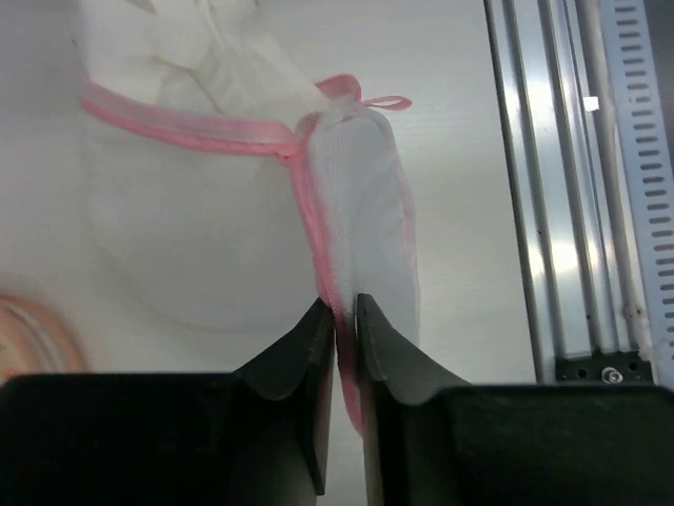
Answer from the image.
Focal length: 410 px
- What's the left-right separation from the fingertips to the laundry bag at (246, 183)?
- It comes to 7 centimetres to the left.
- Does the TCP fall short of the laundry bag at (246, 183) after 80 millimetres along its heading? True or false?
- true
